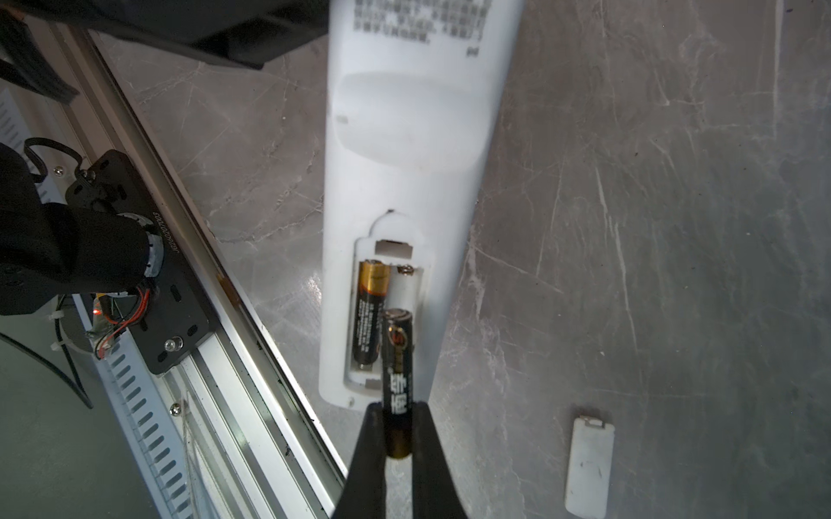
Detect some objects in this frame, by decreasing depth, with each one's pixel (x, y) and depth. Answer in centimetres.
- white plastic battery cover: [587, 483], 19.2 cm
- white plastic battery cover: [415, 89], 7.7 cm

